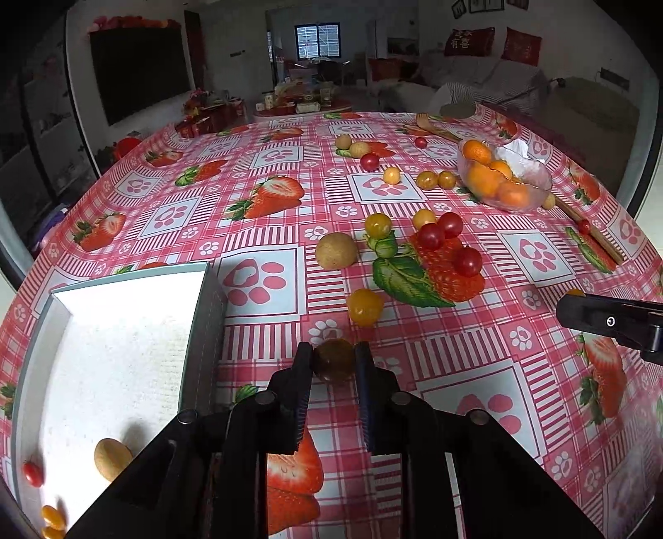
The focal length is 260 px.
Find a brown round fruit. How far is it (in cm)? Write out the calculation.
Location: (335, 356)
Edge pixels: (333, 338), (333, 382)
Size in the image = 382 - 338 = 44 px
Actual size ≈ 2.0 cm
Distance from the camera = focal length * actual size / size in the image = 260 * 2.0 / 44 = 11.8 cm
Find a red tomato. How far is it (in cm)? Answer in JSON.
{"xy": [468, 263], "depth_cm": 16.4}
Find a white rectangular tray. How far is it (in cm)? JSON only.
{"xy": [125, 350], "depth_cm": 13.3}
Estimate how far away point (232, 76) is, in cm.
306.0
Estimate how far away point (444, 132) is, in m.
0.40
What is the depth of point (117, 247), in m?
0.22
